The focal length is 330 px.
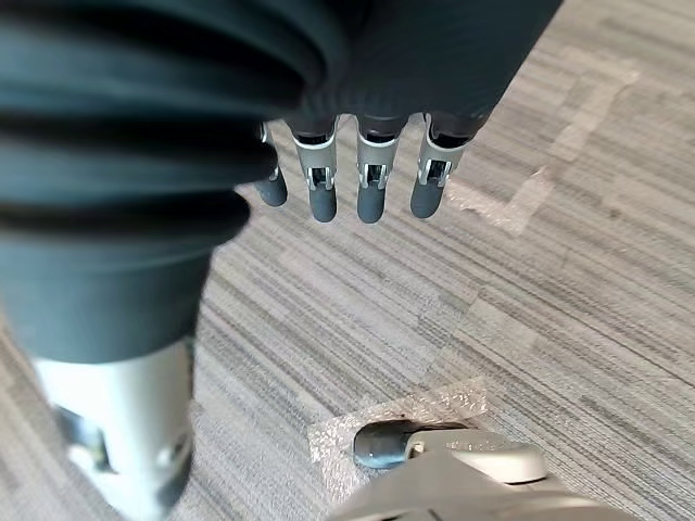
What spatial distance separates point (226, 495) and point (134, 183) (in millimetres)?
621

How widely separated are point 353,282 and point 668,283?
0.499 meters

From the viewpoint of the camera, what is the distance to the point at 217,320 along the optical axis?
60.9 cm

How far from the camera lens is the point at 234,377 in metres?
0.573

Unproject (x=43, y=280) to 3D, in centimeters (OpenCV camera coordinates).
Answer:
(-4.6, 0.1, 5.1)

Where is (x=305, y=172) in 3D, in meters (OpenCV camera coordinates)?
(-0.015, -0.047, 0.151)

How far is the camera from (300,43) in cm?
5.1

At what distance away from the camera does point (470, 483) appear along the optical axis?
0.748ft

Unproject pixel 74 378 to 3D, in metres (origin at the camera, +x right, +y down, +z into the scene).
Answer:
(-0.050, 0.020, 0.062)

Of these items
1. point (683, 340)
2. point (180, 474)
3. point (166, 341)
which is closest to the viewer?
point (166, 341)

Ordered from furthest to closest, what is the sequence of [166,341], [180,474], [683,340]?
1. [683,340]
2. [180,474]
3. [166,341]

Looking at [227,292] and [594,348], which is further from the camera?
[227,292]

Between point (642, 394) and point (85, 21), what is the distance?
67.0cm

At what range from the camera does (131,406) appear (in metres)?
0.073

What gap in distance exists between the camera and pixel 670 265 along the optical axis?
518 mm

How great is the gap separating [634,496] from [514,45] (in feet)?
2.051

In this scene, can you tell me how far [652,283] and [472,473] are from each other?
19.48 inches

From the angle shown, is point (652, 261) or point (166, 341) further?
point (652, 261)

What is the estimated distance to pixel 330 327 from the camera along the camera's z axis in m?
0.571

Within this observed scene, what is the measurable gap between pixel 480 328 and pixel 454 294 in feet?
0.218

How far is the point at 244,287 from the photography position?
2.041ft

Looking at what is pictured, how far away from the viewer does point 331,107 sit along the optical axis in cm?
7.5

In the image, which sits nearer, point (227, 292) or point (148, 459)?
point (148, 459)
